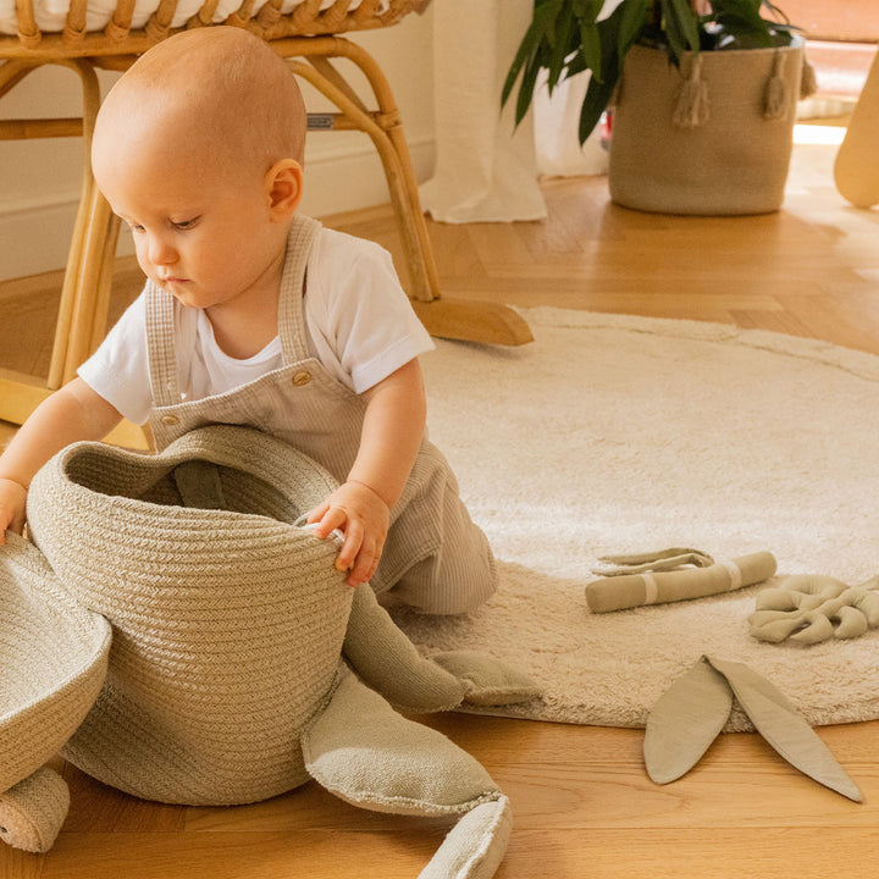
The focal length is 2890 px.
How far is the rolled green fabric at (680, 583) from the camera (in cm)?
210.0
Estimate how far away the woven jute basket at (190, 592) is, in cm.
183.6
